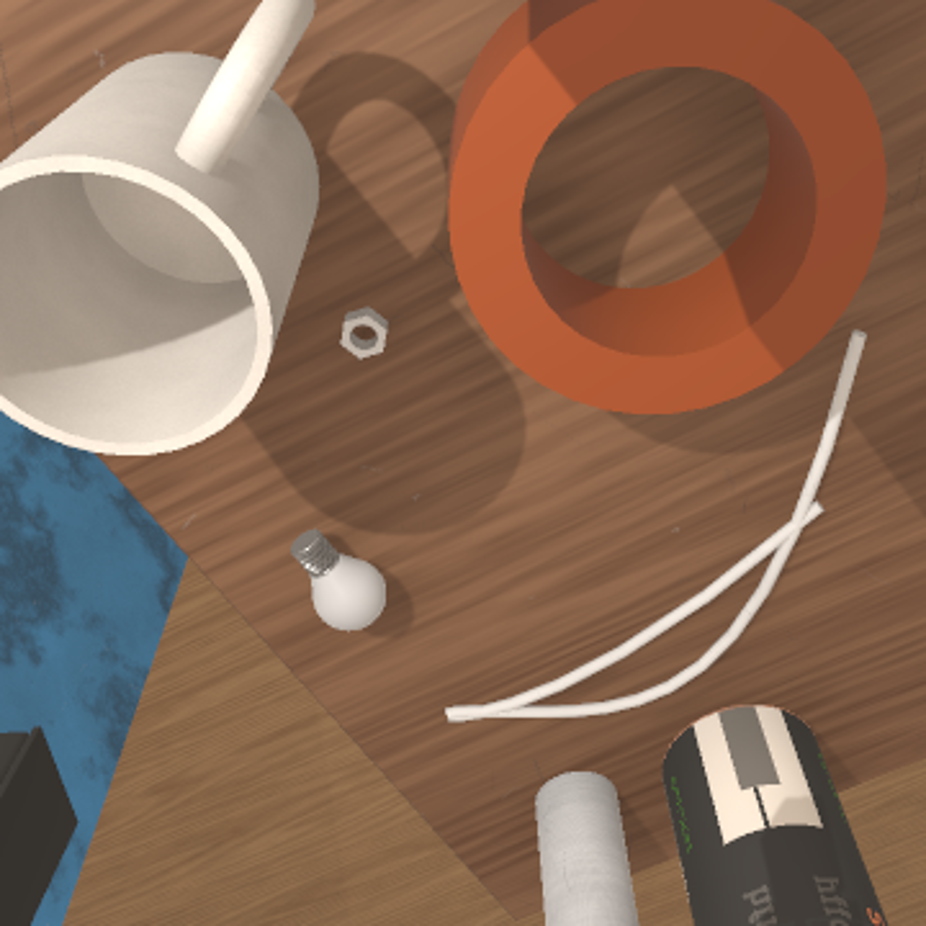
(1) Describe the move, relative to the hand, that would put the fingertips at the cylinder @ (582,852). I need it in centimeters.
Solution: Head 0.7 cm to the right, 25.9 cm down and 19.4 cm forward.
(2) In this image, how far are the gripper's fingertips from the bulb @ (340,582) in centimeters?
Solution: Something like 25.9 cm.
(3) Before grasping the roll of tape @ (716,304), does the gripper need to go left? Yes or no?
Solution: no
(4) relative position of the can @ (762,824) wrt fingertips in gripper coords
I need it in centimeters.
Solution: It's 7.1 cm to the right, 22.5 cm down and 17.7 cm forward.
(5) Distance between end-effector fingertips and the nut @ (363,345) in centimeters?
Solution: 23.8 cm away.
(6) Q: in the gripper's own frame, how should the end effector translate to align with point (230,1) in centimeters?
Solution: 8.4 cm to the left and 4.1 cm up should do it.
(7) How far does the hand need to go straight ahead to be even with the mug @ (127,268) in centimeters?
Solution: About 20.9 cm.
